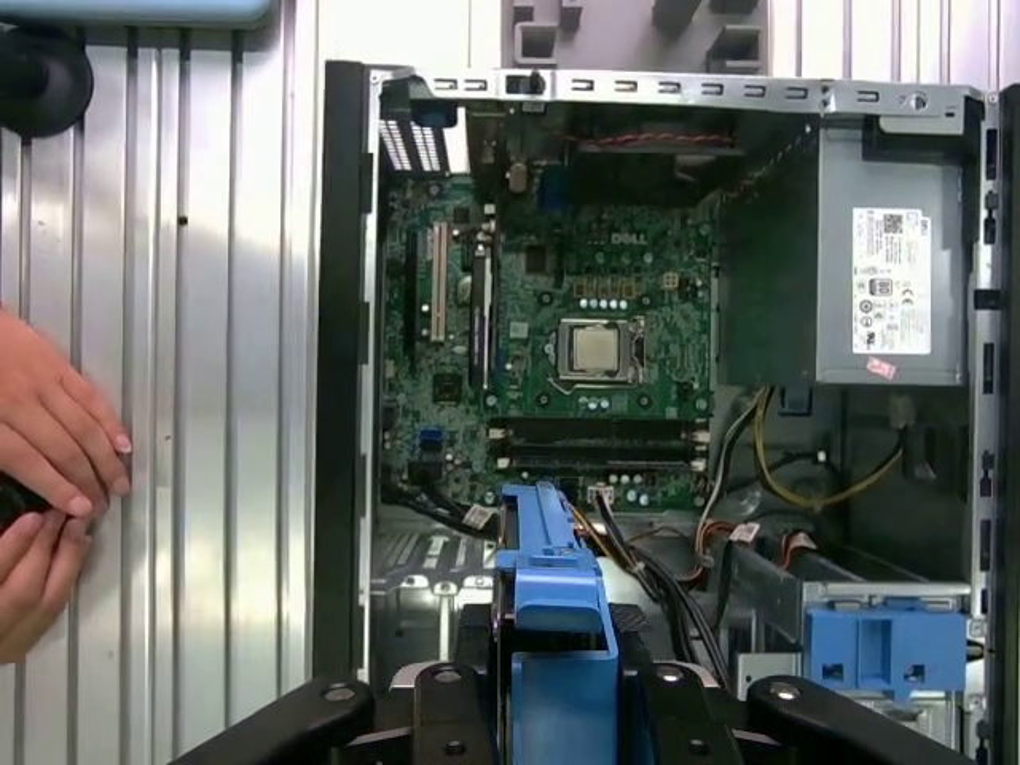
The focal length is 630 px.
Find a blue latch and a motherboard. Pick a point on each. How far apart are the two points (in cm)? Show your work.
Blue latch: at (898, 649), depth ≈ 31.9 cm
Motherboard: at (547, 333), depth ≈ 47.8 cm
Gap across the image ≈ 24.4 cm
Depth gap = 47.8 - 31.9 = 15.9 cm
Straight-line distance = √(gap across the image² + depth gap²) = √(24.4² + 15.9²) = 29.1 cm
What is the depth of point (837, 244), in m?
0.337
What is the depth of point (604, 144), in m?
0.331
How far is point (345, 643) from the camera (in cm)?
31.3
